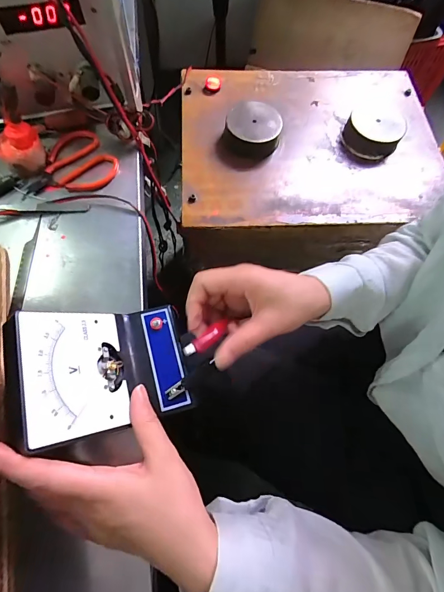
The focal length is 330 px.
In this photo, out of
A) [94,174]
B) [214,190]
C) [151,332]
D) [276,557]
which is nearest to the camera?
[276,557]

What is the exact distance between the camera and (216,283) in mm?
297

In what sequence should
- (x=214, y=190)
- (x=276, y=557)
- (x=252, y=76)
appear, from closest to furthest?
(x=276, y=557) → (x=214, y=190) → (x=252, y=76)

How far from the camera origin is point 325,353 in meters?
0.471

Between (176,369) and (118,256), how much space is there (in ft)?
0.454

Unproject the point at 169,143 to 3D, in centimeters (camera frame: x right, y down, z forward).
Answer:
(-18.7, -54.0, 114.6)

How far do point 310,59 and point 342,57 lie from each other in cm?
11.8

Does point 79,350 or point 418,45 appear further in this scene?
point 418,45

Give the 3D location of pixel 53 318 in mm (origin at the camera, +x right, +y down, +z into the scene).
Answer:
(-129, 16, 253)

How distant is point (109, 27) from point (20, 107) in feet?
0.494

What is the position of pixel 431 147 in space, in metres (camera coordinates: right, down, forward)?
(0.367, -0.263, 0.586)

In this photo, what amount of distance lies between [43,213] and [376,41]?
49.09 inches

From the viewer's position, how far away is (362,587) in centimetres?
24.9

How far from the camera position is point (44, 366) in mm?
233

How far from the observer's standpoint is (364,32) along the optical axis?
3.399 ft

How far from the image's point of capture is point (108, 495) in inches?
8.87

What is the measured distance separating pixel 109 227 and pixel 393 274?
312mm

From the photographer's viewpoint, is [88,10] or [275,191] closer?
[88,10]

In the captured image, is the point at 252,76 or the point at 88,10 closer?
the point at 88,10

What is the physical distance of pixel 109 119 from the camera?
1.279ft

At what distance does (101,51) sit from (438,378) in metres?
0.474

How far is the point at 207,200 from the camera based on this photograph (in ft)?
1.693

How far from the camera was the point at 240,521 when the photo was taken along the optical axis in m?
0.266
